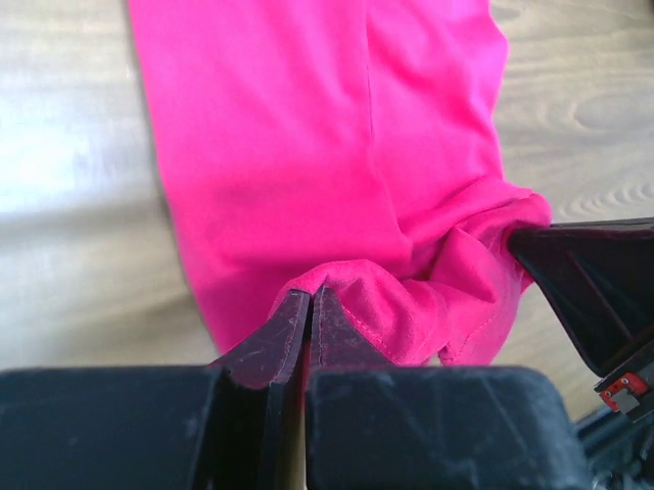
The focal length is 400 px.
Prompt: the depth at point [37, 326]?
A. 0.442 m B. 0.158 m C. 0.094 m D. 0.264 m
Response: B. 0.158 m

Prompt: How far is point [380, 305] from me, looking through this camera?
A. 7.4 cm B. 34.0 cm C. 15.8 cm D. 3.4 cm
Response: C. 15.8 cm

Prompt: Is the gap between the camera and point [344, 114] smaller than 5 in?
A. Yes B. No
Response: B. No

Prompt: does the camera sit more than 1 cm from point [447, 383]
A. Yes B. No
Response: A. Yes

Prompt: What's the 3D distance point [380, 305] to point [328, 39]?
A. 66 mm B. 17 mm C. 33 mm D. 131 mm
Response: D. 131 mm

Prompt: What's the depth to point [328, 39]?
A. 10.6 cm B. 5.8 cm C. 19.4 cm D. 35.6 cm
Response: C. 19.4 cm

